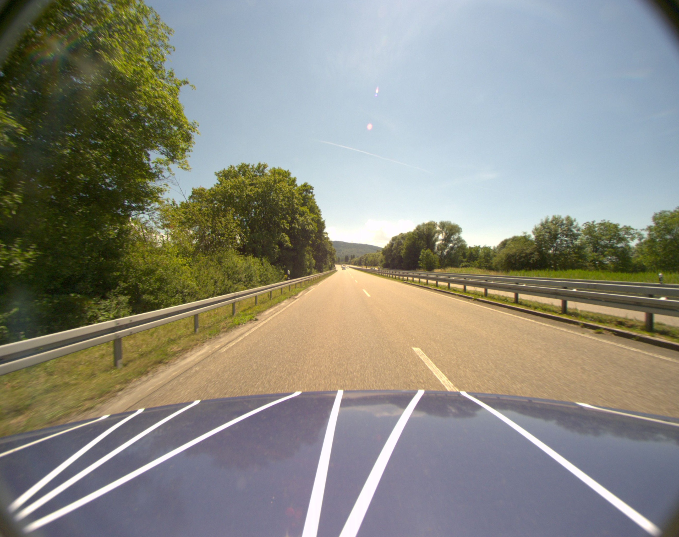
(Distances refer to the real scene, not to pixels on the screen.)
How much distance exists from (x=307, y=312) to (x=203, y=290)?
5142mm

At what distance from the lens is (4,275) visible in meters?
4.05

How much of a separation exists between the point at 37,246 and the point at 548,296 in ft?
41.1

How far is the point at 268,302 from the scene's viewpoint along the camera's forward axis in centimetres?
1118

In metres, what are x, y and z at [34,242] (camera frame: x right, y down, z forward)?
(-5.85, -0.54, 4.56)

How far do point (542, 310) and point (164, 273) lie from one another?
515 inches

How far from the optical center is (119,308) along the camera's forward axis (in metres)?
6.75

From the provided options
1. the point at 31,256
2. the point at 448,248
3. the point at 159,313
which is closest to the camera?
the point at 31,256

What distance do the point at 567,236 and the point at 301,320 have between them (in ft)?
121

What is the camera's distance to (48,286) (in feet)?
16.9

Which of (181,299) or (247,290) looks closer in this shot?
(181,299)

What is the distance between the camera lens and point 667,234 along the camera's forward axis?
33.4m

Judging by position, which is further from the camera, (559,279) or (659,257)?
(659,257)

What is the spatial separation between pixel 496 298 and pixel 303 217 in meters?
22.4

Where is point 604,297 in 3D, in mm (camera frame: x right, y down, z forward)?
(7052, 716, 6367)

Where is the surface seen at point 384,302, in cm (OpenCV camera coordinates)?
(199, 144, 1089)

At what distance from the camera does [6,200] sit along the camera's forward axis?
4.37m

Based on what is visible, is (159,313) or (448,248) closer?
(159,313)

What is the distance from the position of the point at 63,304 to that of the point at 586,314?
589 inches

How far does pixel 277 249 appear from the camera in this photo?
980 inches

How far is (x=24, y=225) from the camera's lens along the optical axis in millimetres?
4385

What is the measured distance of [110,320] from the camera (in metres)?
6.02

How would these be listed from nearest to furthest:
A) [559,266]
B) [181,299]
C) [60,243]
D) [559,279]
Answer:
[60,243]
[181,299]
[559,279]
[559,266]
